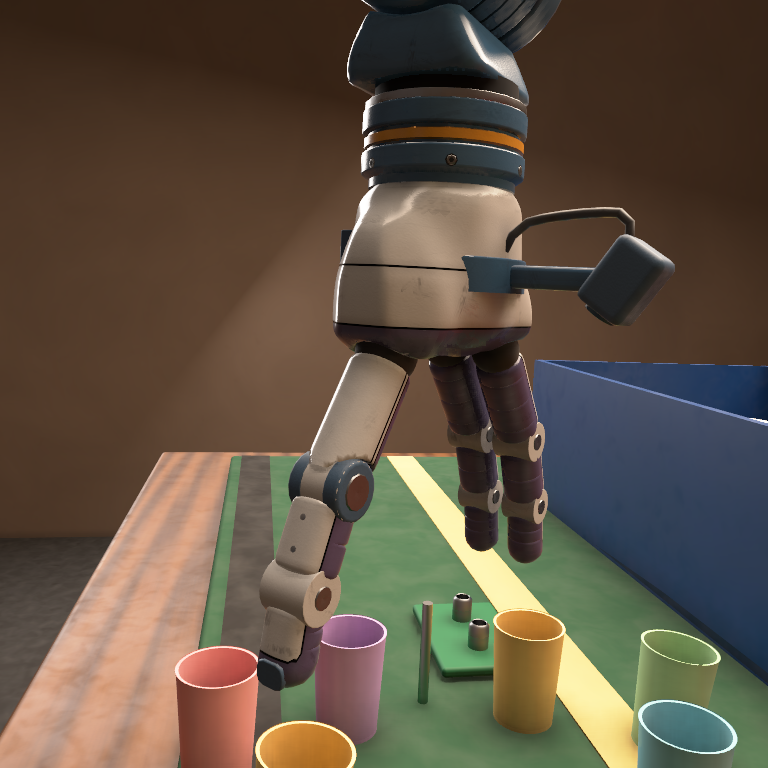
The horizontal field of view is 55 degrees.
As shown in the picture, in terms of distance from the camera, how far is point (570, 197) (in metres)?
3.30

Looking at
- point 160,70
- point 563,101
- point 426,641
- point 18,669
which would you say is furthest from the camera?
point 563,101

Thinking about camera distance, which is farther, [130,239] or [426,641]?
[130,239]

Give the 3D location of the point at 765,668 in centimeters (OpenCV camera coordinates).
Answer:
(35.9, 26.8, 69.0)

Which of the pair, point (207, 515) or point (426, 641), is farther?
point (207, 515)

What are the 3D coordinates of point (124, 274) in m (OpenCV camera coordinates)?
(-1.074, -0.453, 3.031)

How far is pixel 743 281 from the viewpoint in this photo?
349.1 cm

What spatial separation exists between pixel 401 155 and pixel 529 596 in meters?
0.72

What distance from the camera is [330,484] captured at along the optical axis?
0.741 ft

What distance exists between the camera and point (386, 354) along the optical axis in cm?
24.4

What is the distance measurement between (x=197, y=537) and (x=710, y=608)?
2.223 ft

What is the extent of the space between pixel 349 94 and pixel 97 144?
3.437 feet

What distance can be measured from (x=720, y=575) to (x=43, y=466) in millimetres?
2932

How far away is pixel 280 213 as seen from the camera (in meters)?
3.10

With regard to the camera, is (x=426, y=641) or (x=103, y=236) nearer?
(x=426, y=641)

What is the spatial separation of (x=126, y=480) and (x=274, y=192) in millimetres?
1383

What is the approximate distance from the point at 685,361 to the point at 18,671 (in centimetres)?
300.2

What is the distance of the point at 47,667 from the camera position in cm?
69.3

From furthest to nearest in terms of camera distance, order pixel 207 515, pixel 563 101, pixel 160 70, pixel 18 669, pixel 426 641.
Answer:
pixel 563 101, pixel 160 70, pixel 18 669, pixel 207 515, pixel 426 641

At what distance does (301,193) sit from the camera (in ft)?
10.18

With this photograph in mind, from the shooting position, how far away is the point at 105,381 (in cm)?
307.7

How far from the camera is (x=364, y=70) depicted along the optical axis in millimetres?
250

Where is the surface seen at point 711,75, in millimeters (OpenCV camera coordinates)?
(1488, -1401, 3326)
